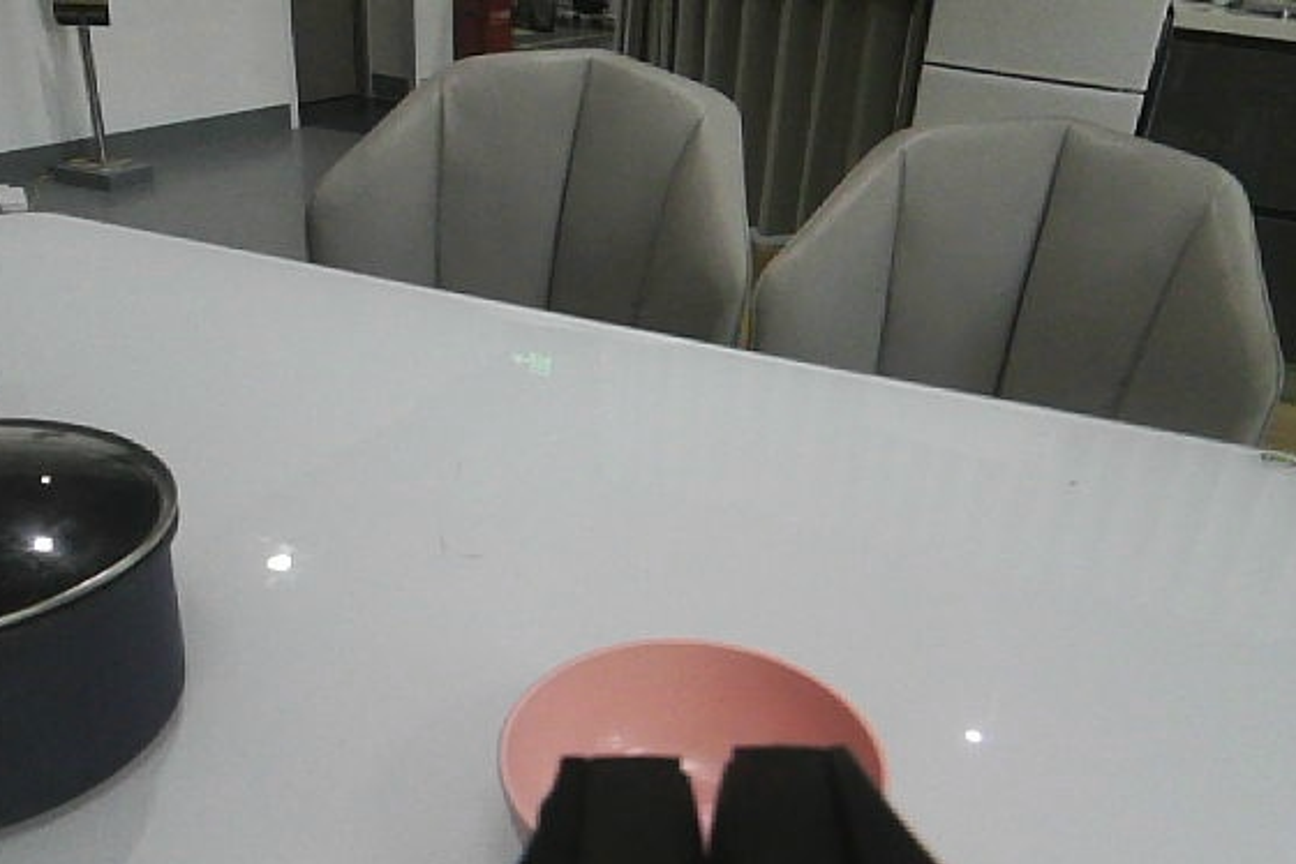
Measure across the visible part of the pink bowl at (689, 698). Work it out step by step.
True size ~ 13.3 cm
Opposite edges: (502, 735), (872, 735)
Apparent size = 872 - 502 = 370 px
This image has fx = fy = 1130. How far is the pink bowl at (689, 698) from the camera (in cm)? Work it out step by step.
Distance = focal length * true size / apparent size = 1130 * 13.3 / 370 = 40.6 cm
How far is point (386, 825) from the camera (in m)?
0.431
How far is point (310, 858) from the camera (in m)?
0.414
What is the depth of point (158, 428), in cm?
71.6
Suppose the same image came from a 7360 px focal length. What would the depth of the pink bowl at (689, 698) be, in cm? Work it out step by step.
Distance = focal length * true size / apparent size = 7360 * 13.3 / 370 = 264.6 cm
